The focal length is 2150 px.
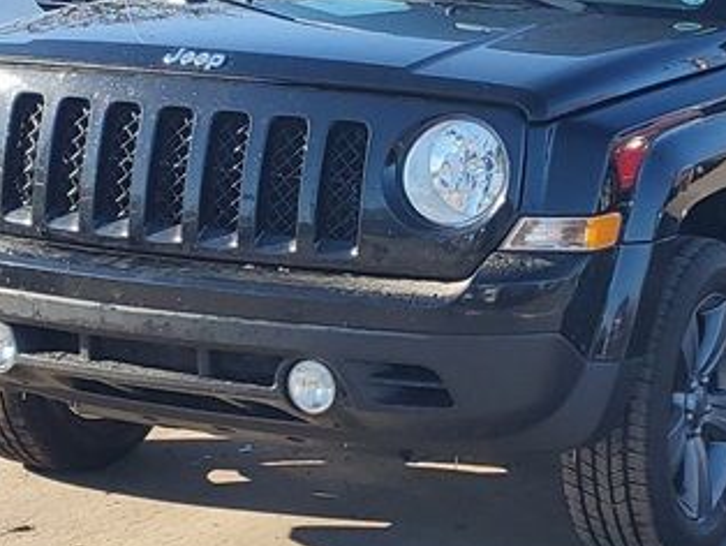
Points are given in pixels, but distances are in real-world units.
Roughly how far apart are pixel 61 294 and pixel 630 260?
4.20ft

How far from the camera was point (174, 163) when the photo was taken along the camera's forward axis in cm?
489

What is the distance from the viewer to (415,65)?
479cm

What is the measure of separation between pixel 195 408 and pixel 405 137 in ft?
2.59

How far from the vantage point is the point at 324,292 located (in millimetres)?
4647

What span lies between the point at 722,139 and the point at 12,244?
5.58 ft

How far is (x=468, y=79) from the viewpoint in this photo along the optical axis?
4.72m

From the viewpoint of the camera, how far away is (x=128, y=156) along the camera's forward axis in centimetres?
494

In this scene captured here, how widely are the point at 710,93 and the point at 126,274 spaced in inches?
58.6

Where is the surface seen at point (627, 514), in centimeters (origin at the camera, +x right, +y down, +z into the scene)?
(62, 57, 502)

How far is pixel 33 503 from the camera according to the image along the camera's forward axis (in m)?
5.72

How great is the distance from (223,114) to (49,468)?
150 cm

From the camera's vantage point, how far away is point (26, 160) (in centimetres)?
508

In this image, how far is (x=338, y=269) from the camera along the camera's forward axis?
470cm

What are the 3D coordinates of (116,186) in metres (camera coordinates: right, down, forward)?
(-0.56, -0.20, 4.95)

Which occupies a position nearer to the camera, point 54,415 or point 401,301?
point 401,301

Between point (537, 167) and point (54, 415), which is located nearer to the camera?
point (537, 167)

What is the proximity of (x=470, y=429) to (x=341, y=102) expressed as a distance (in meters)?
0.77

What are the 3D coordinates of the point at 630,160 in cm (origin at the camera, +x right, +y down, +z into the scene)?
(60, -25, 479)

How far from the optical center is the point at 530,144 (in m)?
4.64

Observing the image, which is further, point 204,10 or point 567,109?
point 204,10
